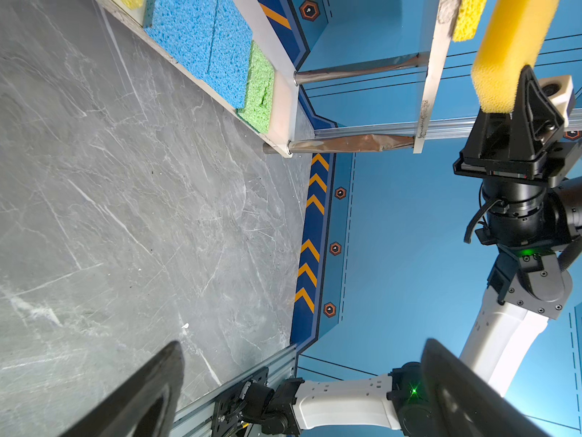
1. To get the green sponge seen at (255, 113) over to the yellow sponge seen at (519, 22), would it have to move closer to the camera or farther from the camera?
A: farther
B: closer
B
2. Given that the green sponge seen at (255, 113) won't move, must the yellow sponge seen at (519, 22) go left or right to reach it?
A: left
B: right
A
